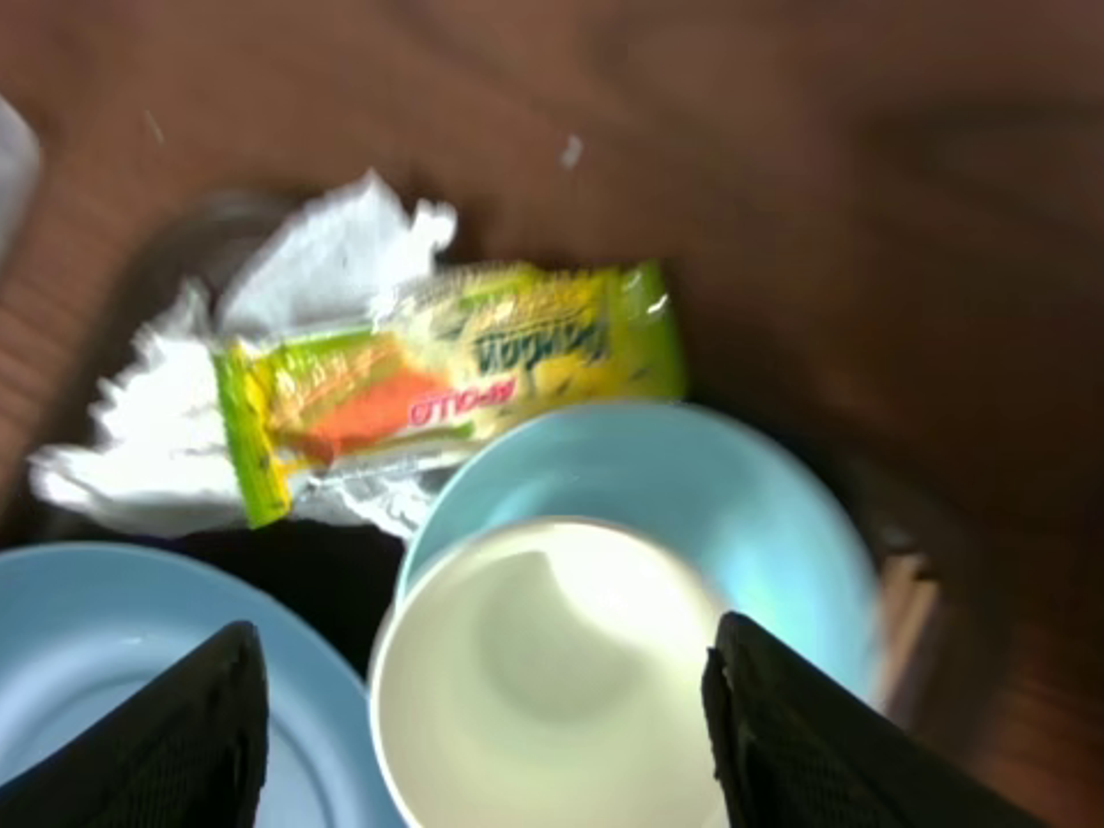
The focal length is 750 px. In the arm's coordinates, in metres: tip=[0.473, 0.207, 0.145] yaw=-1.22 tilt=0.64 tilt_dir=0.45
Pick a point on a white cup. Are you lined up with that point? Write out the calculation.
White cup: pixel (550, 633)
Going straight down, the gripper lands at: (495, 641)
Gap right in the picture ≈ 0.011 m
Gap up in the picture ≈ 0.002 m
Picture right, in the arm's axes = (cos(yaw), sin(yaw)) = (cos(-1.22), sin(-1.22)) = (0.344, -0.939)
Picture up, in the arm's axes = (-sin(yaw), cos(yaw)) = (0.939, 0.344)
Move = gap right * picture right + gap up * picture up = 0.011 * (0.344, -0.939) + 0.002 * (0.939, 0.344) = (0.006, -0.010) m
Target = tip + move = (0.473, 0.207) + (0.006, -0.010) = (0.479, 0.197) m
Distance to move = sqrt(0.006^2 + (-0.010)^2) = 0.012 m
Lined up (within 0.02 m)? 0.012 < 0.02, so yes
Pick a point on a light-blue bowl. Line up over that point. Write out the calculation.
Light-blue bowl: pixel (652, 468)
Going straight down, the gripper lands at: (495, 641)
Gap right in the picture ≈ 0.042 m
Gap up in the picture ≈ 0.043 m
Picture right, in the arm's axes = (cos(yaw), sin(yaw)) = (cos(-1.22), sin(-1.22)) = (0.344, -0.939)
Picture up, in the arm's axes = (-sin(yaw), cos(yaw)) = (0.939, 0.344)
Move = gap right * picture right + gap up * picture up = 0.042 * (0.344, -0.939) + 0.043 * (0.939, 0.344) = (0.055, -0.025) m
Target = tip + move = (0.473, 0.207) + (0.055, -0.025) = (0.528, 0.182) m
Distance to move = sqrt(0.055^2 + (-0.025)^2) = 0.060 m
Lined up before moving (within 0.02 m)? 0.060 >= 0.02, so no
